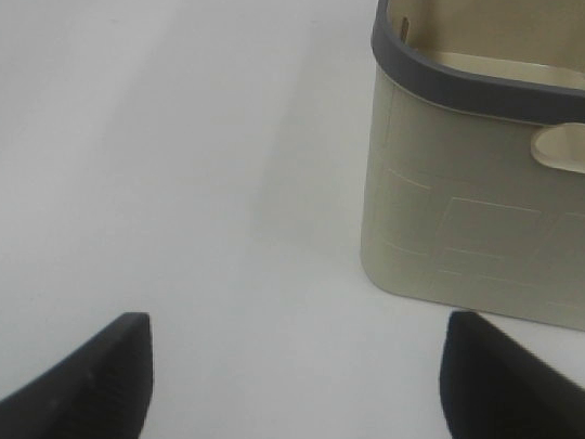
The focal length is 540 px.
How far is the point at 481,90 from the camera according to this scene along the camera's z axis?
22.8cm

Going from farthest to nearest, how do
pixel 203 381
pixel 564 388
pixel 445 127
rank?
pixel 203 381 > pixel 445 127 > pixel 564 388

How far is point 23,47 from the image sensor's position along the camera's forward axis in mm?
569

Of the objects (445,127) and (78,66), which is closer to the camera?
(445,127)

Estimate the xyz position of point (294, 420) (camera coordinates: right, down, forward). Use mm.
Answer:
(1, 127, 348)

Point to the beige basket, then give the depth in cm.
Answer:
(470, 218), 30.4 cm

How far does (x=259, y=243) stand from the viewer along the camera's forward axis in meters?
0.429

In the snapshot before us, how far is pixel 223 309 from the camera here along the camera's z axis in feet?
1.289

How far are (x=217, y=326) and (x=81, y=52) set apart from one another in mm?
350

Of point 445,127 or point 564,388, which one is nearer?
point 564,388

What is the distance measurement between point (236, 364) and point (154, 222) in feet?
0.455

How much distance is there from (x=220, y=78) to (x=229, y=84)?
1.3 cm

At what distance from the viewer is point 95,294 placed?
0.397m

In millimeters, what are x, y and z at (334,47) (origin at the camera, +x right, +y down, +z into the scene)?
(45, -188, 588)

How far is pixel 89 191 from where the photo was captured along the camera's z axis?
0.455 metres

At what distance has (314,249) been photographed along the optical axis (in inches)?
16.80

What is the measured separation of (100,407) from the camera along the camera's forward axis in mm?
92

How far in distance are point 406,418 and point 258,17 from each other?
1.509 ft
